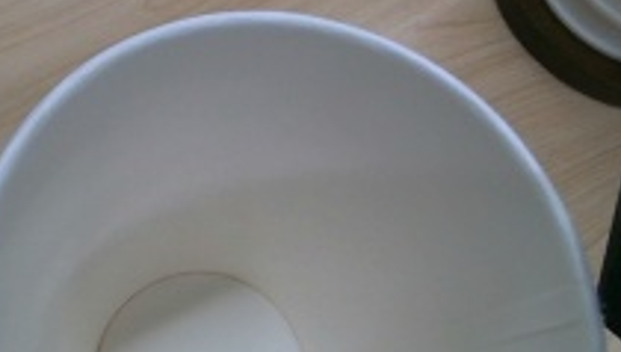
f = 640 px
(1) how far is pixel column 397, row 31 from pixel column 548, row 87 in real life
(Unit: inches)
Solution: 2.4 inches
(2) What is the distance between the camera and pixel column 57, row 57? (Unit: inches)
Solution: 8.2 inches
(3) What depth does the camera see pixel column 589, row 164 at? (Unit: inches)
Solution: 9.8 inches
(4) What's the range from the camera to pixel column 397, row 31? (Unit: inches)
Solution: 9.9 inches
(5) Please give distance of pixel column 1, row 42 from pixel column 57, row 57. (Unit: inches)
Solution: 0.8 inches
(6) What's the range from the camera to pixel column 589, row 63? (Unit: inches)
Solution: 9.9 inches
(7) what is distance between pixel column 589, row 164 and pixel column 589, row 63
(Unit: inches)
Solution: 1.5 inches
